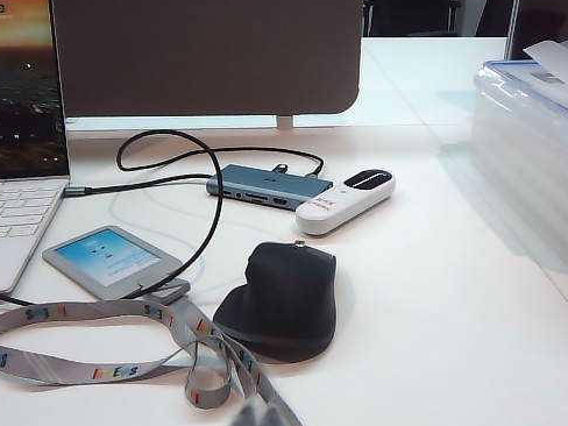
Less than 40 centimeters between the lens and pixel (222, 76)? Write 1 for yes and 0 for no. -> 0
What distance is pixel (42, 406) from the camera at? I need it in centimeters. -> 30.7
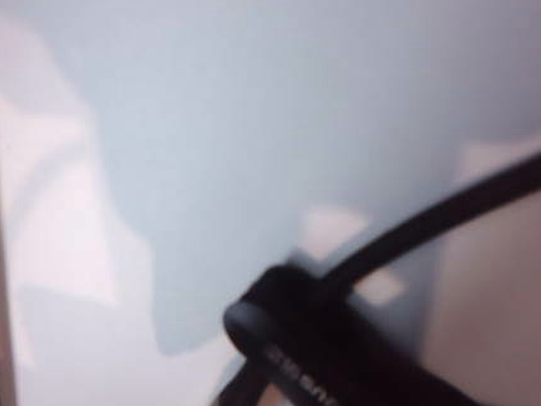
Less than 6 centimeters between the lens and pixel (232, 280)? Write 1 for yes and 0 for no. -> 0
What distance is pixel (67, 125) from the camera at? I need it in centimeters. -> 8.9
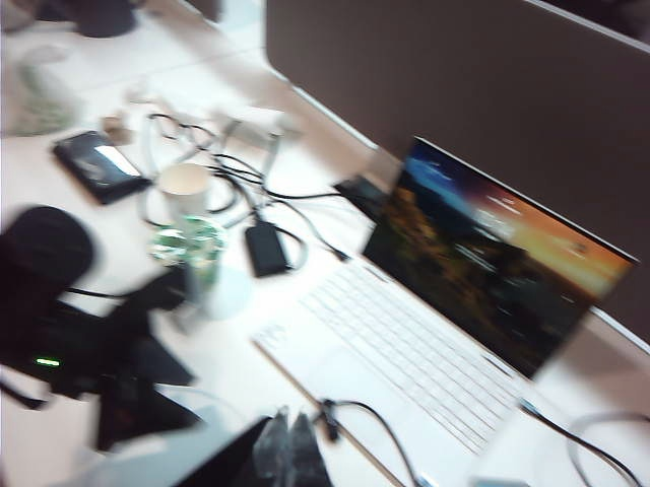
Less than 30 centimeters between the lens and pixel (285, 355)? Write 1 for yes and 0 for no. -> 0
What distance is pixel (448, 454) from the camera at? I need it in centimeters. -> 51.4
